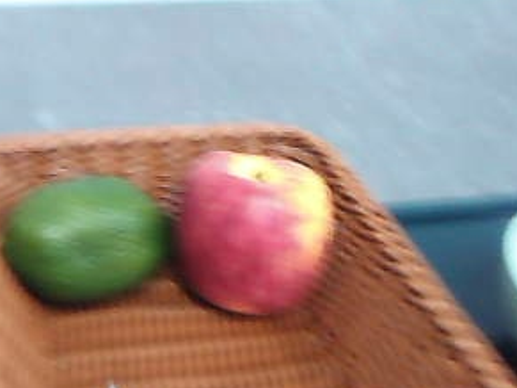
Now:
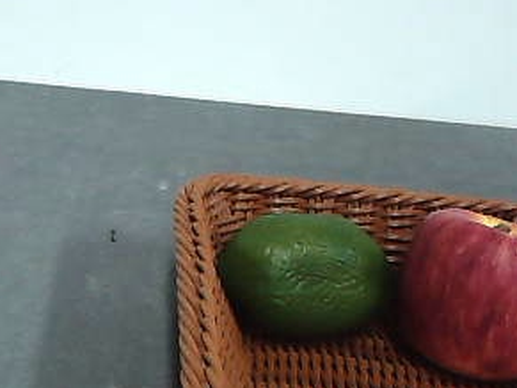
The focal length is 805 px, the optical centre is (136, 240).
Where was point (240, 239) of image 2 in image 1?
[21, 220]
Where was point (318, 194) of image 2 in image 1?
[96, 147]
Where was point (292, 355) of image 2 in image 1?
[86, 318]
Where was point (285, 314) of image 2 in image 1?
[73, 288]
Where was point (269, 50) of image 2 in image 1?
out of view
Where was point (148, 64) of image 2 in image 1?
out of view
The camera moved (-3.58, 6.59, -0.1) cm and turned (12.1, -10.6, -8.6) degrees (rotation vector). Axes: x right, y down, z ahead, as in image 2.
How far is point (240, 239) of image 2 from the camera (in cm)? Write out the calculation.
Same point in image 1: (21, 220)
Lens distortion: small
With the camera's turn undone = (21, 220) rotated by (-12.1, 10.6, 8.6) degrees = (162, 385)
Shift in y = 385 - 239 = 146 px
Pixels from centre = 385 - 240 = 145 px
Depth = (focal length * move down - pixels from centre * move ahead) / shift = (805 * 6.59 - 145 * (-0.1)) / 146 = (5304.95 - (-14.5)) / 146 = 5319.45 / 146 = 36.4 cm
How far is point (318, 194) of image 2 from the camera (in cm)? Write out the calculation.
Same point in image 1: (96, 147)
Lens distortion: small
With the camera's turn undone = (96, 147) rotated by (-12.1, 10.6, 8.6) degrees = (247, 324)
Shift in y = 324 - 194 = 130 px
Pixels from centre = 324 - 240 = 84 px
Depth = (focal length * move down - pixels from centre * move ahead) / shift = (805 * 6.59 - 84 * (-0.1)) / 130 = (5304.95 - (-8.4)) / 130 = 5313.35 / 130 = 40.9 cm
